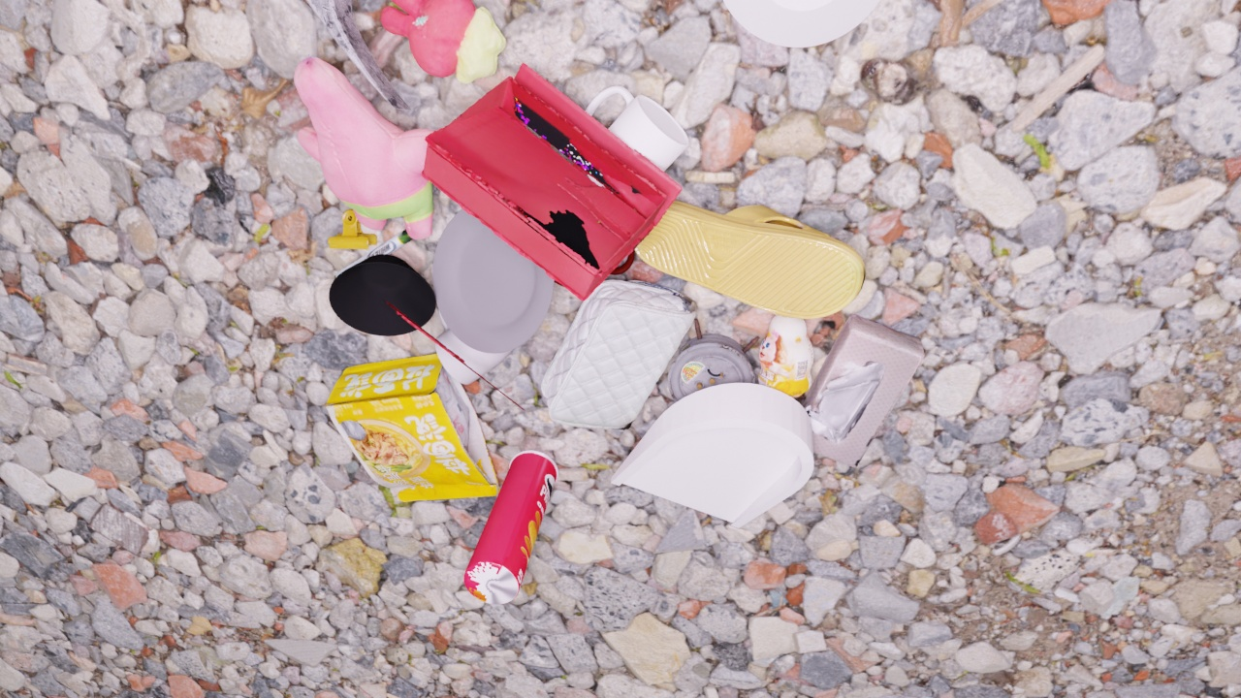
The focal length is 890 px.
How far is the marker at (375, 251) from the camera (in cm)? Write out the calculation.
Edge pixels: (336, 276), (408, 235)
Physical span across the view ≈ 10.1 cm
Span in pixels = √((408 − 336)² + (276 − 235)²) = 83 px
Distance from the camera = focal length × physical span / span in pixels = 890 × 10.1 / 83 = 108.3 cm
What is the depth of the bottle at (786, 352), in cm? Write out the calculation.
Edge pixels: (786, 316), (786, 394)
Physical span across the view ≈ 9.1 cm
Span in pixels = 394 − 316 = 78 px
Distance from the camera = focal length × physical span / span in pixels = 890 × 9.1 / 78 = 103.8 cm
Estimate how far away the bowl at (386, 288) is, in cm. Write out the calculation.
Edge pixels: (328, 295), (435, 296)
Physical span across the view ≈ 13.0 cm
Span in pixels = √((435 − 328)² + (296 − 295)²) = 107 px
Distance from the camera = focal length × physical span / span in pixels = 890 × 13.0 / 107 = 108.1 cm
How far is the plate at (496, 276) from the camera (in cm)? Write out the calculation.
Edge pixels: (437, 241), (542, 321)
Physical span across the view ≈ 15.3 cm
Span in pixels = √((542 − 437)² + (321 − 241)²) = 132 px
Distance from the camera = focal length × physical span / span in pixels = 890 × 15.3 / 132 = 103.2 cm
